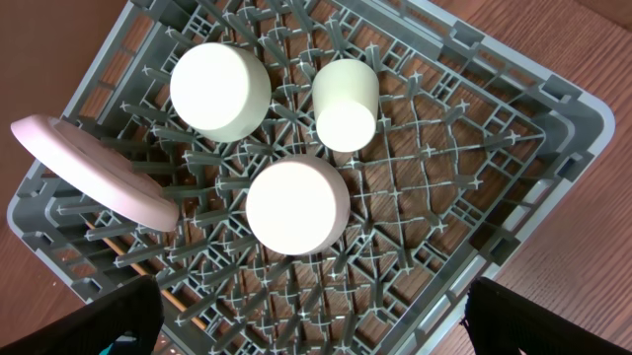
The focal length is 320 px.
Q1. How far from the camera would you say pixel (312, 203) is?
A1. ~13.1 in.

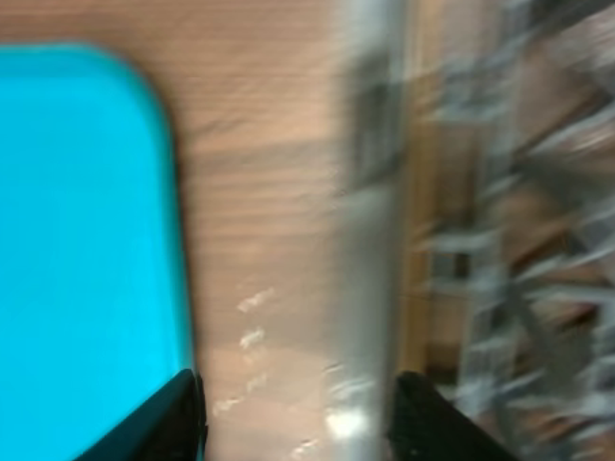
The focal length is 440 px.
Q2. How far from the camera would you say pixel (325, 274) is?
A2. ~8.6 in.

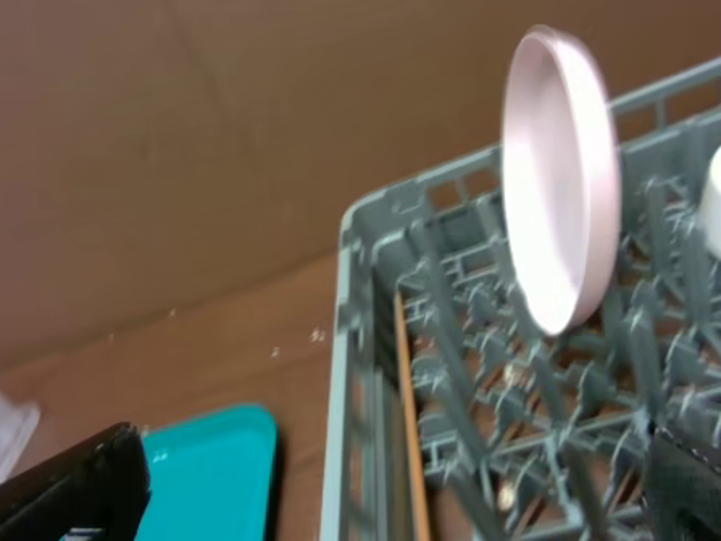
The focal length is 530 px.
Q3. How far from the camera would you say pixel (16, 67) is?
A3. ~20.2 in.

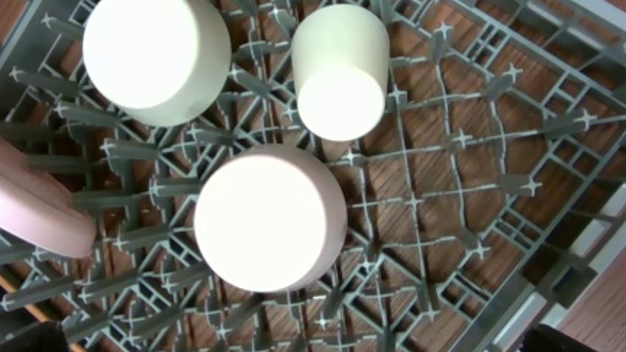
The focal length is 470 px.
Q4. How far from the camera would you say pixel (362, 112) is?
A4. ~12.2 in.

